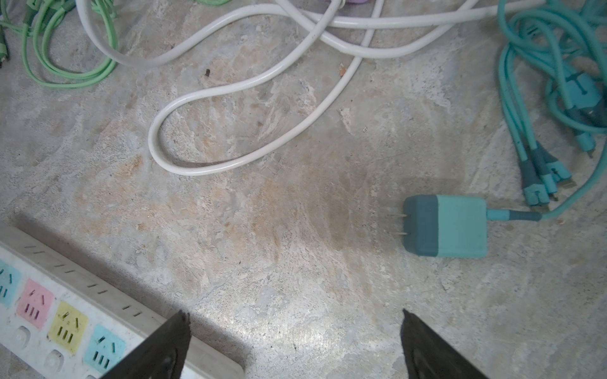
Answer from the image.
Q1. Which side would I find the white power strip on relative to my fingers, left or right?
A1. That's left.

Q2. Distance of the white power strip from the lens?
A2. Depth: 187 millimeters.

